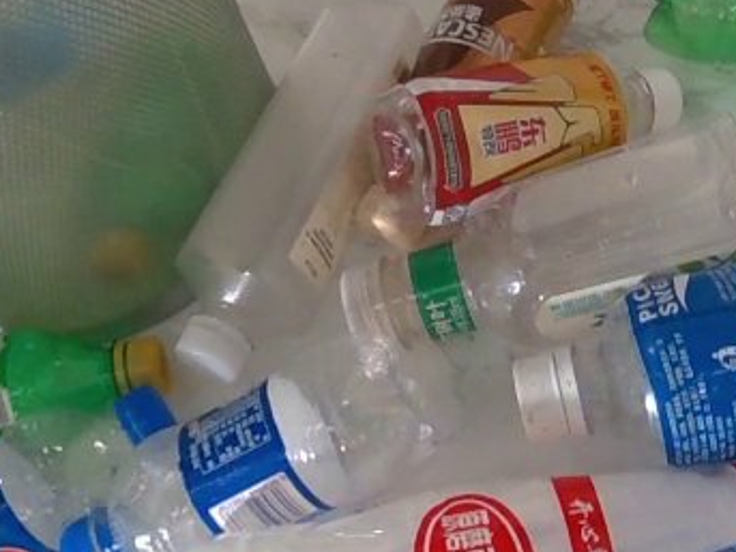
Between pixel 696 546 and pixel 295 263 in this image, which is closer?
pixel 696 546

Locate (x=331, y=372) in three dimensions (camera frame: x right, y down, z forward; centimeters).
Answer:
(-1.4, 3.7, 32.4)

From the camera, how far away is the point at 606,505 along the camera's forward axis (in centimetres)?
26.6

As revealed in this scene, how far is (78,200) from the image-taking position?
1.153 feet

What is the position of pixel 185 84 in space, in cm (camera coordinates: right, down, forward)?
(-7.9, -8.2, 36.7)

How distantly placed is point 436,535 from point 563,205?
0.440 ft

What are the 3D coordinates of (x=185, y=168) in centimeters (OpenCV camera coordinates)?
(-8.3, -4.8, 38.2)

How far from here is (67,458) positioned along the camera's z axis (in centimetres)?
35.7

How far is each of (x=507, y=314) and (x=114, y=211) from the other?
17.4cm

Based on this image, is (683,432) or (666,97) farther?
(666,97)

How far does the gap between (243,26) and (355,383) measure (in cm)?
20.0

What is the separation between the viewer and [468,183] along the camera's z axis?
1.094 ft

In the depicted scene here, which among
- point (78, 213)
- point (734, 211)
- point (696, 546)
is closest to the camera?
point (696, 546)

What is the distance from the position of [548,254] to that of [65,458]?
220mm

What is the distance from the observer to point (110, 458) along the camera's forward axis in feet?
1.166

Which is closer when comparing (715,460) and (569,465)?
(715,460)

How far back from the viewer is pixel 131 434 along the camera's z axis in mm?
353

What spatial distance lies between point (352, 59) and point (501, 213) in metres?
0.135

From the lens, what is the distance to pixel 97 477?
35.2cm

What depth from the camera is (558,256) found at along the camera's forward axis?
0.314 meters

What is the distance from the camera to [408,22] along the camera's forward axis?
430 mm

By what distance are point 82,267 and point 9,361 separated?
54 millimetres

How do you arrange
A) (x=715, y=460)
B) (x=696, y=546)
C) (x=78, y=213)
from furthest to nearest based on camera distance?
1. (x=78, y=213)
2. (x=715, y=460)
3. (x=696, y=546)
